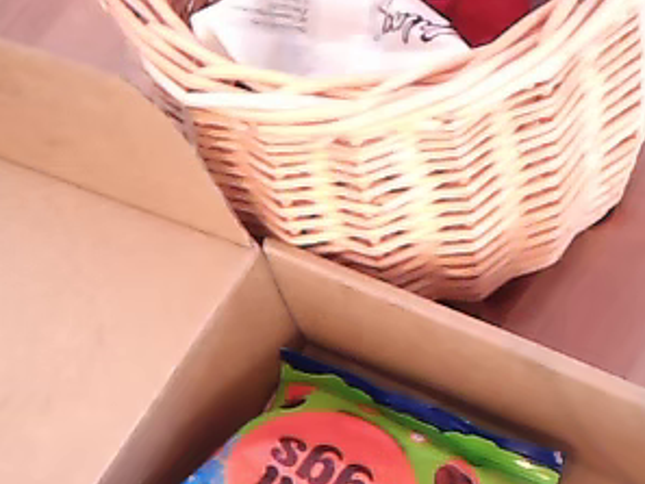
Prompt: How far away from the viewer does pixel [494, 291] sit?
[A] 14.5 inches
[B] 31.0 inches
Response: A

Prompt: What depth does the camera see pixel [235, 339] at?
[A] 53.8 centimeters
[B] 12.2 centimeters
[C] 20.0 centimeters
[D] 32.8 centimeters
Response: D

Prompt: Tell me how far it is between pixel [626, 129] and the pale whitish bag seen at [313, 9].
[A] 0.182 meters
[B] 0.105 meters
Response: B

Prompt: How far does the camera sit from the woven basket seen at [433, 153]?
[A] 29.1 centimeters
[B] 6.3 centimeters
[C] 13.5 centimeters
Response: A

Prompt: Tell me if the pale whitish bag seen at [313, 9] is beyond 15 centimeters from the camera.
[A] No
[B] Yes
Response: B

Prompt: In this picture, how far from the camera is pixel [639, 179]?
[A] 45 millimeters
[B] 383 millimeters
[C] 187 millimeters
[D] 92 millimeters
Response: B

